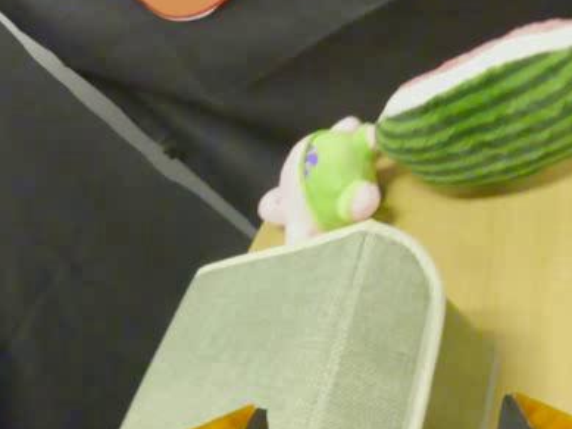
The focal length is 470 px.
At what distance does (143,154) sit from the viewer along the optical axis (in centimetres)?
109.2

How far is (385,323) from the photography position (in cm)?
23.8

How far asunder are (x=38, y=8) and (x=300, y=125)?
0.69 meters

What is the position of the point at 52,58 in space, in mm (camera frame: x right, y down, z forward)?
(-579, -417, 974)

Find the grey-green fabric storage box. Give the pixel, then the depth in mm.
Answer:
[321,416], 199 mm

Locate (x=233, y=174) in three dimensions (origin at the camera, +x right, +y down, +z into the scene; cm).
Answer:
(-12.2, -10.4, 107.4)

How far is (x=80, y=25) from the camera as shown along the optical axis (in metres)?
0.86

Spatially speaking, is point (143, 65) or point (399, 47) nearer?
point (399, 47)

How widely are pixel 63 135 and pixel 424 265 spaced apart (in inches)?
38.11

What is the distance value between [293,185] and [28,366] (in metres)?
0.80

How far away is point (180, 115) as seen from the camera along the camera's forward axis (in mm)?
977

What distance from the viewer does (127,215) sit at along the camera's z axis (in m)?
1.05

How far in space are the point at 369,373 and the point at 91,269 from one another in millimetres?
916

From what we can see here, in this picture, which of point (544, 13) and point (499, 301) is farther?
point (544, 13)

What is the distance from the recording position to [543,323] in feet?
1.03

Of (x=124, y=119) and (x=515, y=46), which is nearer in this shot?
(x=515, y=46)

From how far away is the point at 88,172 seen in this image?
1.02 meters

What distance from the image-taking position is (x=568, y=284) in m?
0.32
